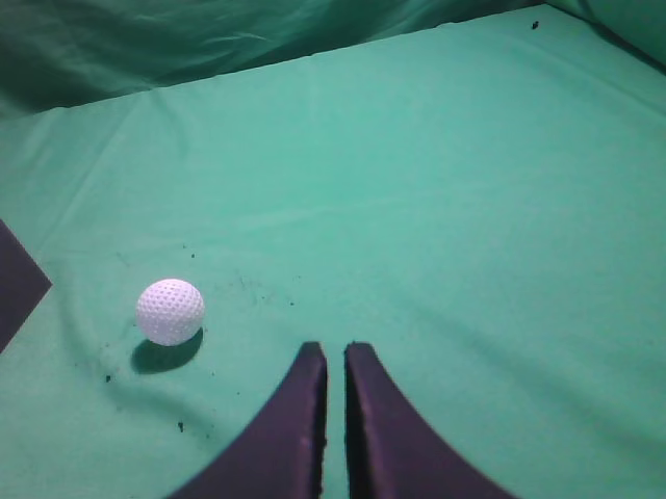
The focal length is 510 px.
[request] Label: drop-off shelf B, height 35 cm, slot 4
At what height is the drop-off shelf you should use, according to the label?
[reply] The label gives a height of 35 cm.
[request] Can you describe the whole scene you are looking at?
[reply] You are looking at a green surface, possibly covered in cloth, with a round white dimpled ball sitting towards the left. Your two dark gripper jaws reach in from the bottom, and part of a dark object shows at the left edge. A few small dark specks are scattered over the green.
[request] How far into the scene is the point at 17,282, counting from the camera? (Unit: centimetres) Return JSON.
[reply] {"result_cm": 35.8}
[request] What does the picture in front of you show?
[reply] A small, white, dimpled ball like a golf ball rests on a green surface, with the dark gripper jaws at the bottom of the view.
